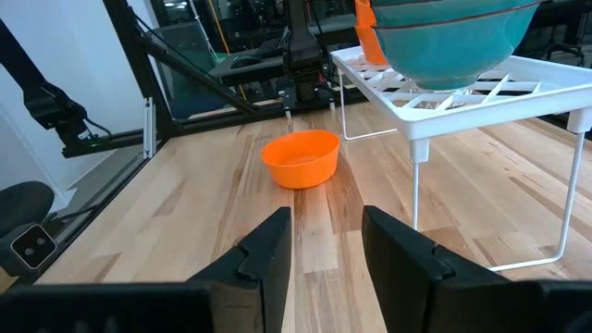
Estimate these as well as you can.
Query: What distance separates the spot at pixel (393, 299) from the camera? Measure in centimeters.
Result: approx. 7.8 centimeters
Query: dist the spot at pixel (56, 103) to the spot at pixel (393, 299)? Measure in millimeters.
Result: approx. 891 millimeters
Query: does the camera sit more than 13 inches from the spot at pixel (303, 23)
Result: yes
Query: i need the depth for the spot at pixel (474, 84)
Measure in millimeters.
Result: approx. 235 millimeters
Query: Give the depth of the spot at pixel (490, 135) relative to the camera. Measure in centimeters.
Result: approx. 46.9 centimeters
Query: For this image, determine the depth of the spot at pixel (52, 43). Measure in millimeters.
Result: approx. 2401 millimeters
